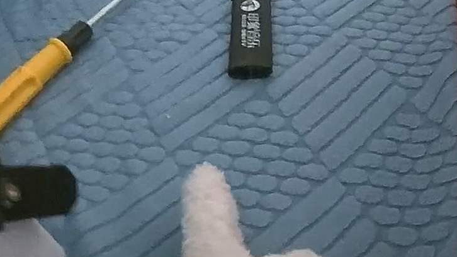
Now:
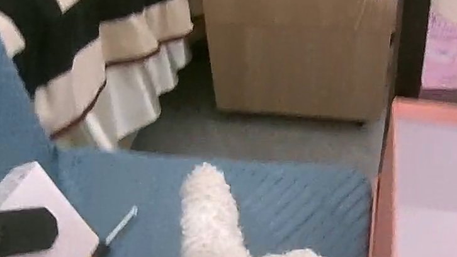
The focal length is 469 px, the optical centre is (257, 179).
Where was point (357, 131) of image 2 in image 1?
out of view
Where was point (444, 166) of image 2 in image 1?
out of view
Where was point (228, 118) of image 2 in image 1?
out of view
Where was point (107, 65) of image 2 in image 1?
out of view
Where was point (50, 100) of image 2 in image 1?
out of view
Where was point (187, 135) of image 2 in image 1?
out of view
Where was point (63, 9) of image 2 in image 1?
out of view
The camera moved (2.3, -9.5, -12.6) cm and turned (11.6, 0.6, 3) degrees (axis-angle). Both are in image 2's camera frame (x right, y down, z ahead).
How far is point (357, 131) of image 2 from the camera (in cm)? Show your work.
Match in image 1: out of view, so can't triangulate
Estimated depth ≈ 114.0 cm
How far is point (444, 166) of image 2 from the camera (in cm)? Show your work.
Match in image 1: out of view, so can't triangulate
Estimated depth ≈ 39.8 cm
